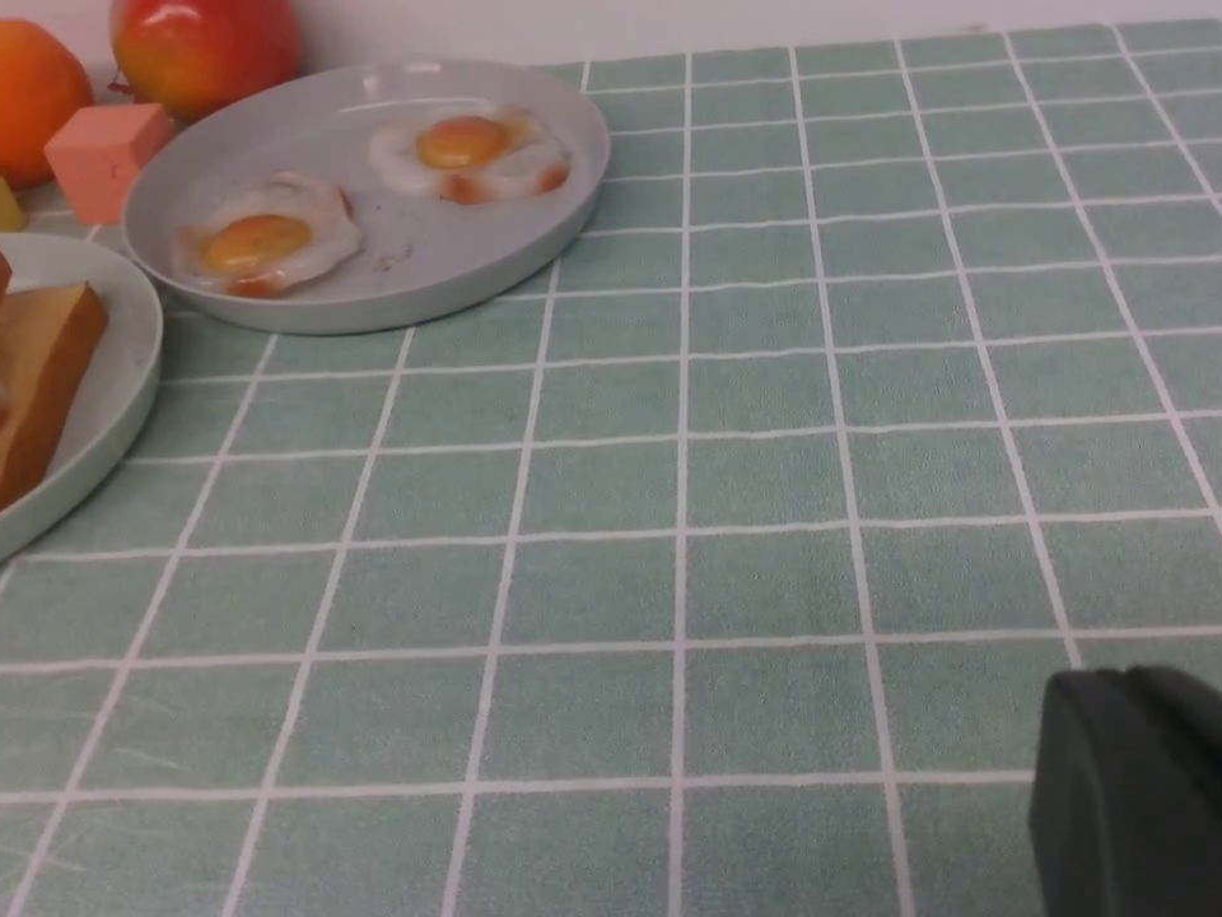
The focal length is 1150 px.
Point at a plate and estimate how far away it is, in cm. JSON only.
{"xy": [447, 252], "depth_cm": 42.7}
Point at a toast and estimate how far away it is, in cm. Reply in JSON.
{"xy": [40, 345], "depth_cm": 37.7}
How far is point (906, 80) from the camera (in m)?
0.504
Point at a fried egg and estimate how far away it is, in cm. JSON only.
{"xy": [469, 154], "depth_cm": 46.8}
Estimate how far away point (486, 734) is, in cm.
27.4
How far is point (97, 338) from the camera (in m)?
0.403
